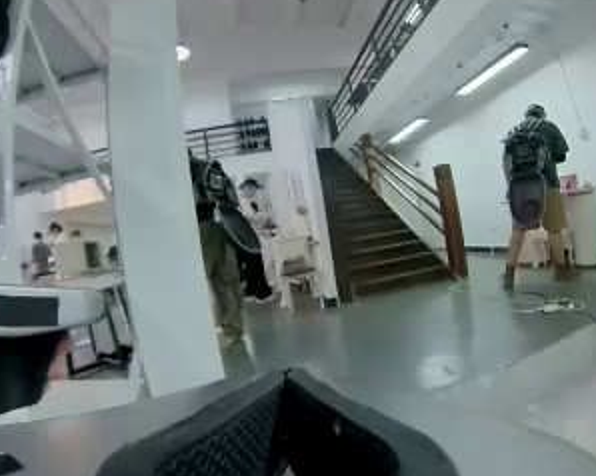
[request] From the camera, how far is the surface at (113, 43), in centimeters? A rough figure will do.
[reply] 86 cm
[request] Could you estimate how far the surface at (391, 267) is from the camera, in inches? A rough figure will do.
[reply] 134 in
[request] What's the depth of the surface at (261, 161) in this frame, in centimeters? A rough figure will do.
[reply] 685 cm
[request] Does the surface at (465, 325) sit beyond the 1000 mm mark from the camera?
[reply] Yes
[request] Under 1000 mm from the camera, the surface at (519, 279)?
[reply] No
